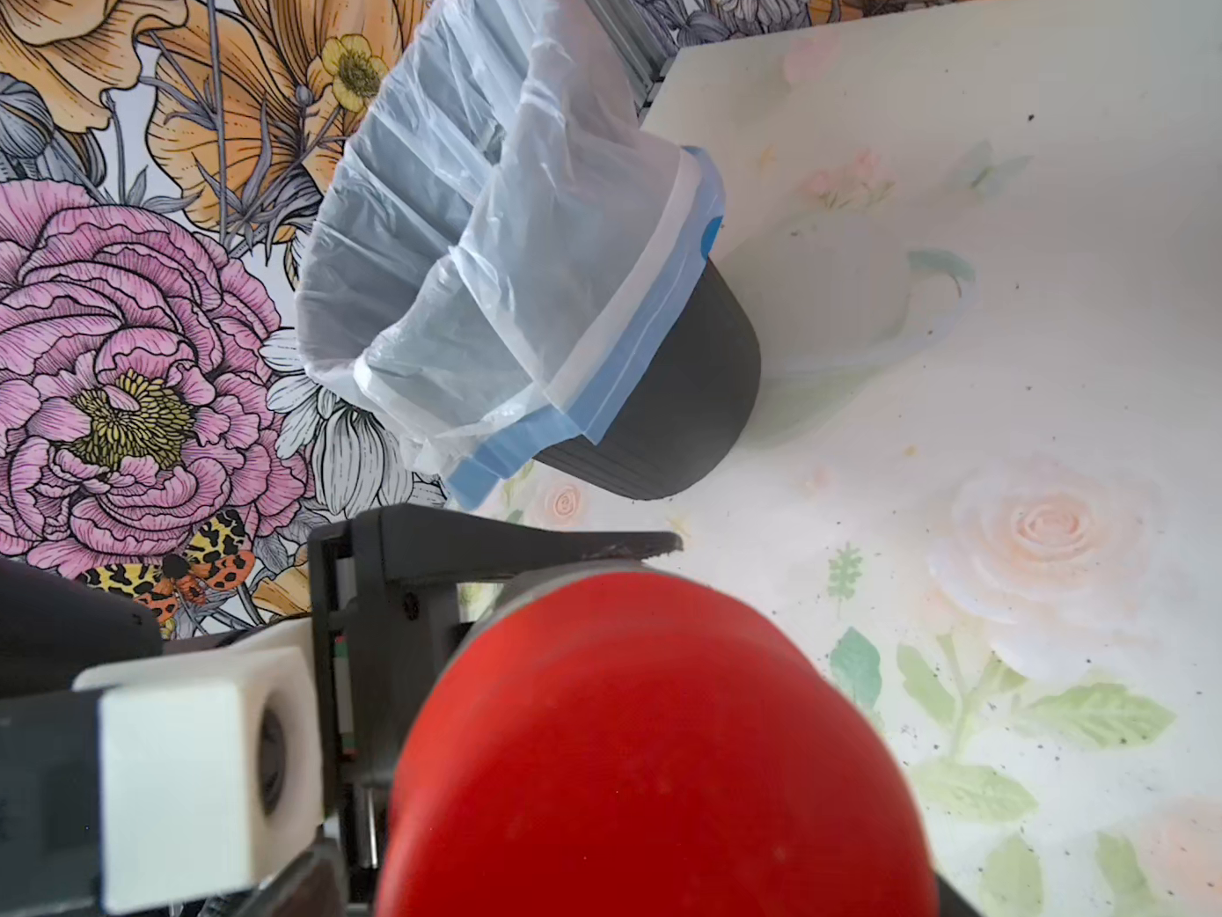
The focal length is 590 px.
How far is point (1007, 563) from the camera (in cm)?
33.3
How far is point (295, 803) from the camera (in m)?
0.101
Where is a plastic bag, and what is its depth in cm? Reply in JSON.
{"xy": [514, 229], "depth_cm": 25.4}
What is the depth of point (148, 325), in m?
0.534
